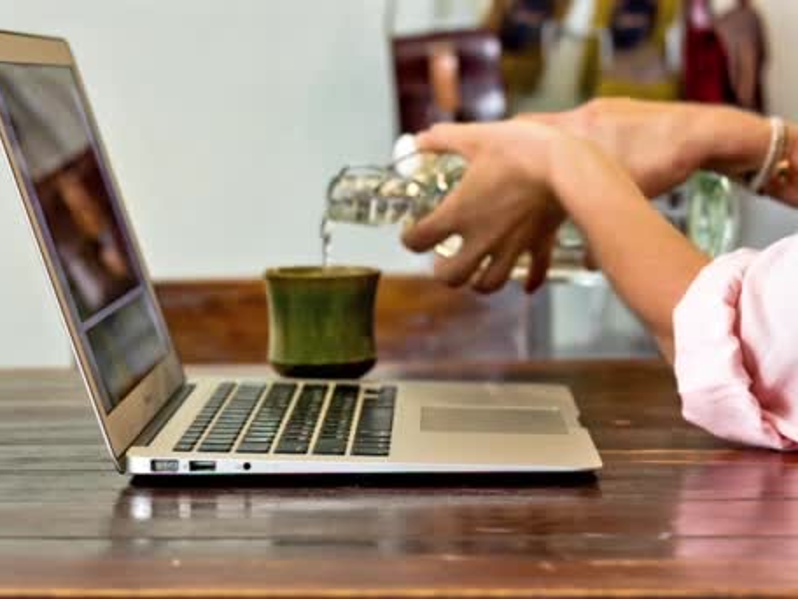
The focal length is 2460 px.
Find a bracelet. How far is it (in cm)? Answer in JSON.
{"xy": [772, 156], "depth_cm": 157.5}
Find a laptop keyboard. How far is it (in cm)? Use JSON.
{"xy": [294, 419], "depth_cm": 129.1}
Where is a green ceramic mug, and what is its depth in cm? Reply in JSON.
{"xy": [322, 321], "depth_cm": 147.0}
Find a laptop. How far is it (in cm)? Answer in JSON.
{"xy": [223, 405], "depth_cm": 135.0}
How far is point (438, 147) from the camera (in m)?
1.547
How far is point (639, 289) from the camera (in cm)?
137.7
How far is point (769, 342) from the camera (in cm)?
127.2
